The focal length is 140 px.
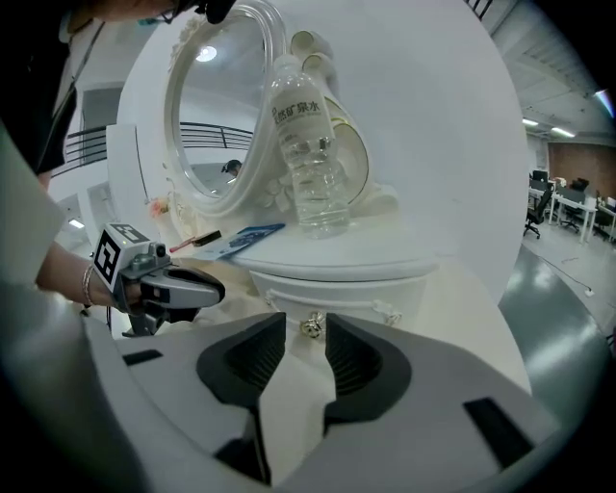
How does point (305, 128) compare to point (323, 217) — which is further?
point (323, 217)

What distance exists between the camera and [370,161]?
0.17 meters

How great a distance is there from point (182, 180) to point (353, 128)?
53.0cm

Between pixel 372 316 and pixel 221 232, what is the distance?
39.7 centimetres

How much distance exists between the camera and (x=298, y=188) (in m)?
0.16

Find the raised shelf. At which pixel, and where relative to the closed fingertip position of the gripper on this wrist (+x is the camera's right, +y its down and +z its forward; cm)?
(386, 255), offset (6.6, -4.5, -0.7)

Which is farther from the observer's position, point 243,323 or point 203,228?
point 203,228

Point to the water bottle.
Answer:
[311,155]

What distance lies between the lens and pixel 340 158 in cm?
18.5

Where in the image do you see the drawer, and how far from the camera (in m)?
(338,290), 0.106 m

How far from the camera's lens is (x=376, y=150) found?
18.9cm

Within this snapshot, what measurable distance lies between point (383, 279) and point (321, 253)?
58 mm

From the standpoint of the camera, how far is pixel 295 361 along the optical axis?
13.0 cm

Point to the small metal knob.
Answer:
(311, 326)

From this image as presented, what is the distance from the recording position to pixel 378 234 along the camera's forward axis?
142 mm

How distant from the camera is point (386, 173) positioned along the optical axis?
0.20 m

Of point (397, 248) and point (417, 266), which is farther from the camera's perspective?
point (397, 248)

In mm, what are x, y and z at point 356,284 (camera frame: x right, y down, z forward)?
(35, 29, 99)

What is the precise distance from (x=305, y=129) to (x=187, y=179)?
19.14 inches

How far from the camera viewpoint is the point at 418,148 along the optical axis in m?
0.16

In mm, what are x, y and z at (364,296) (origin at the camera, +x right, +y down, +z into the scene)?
(48, 44, 115)
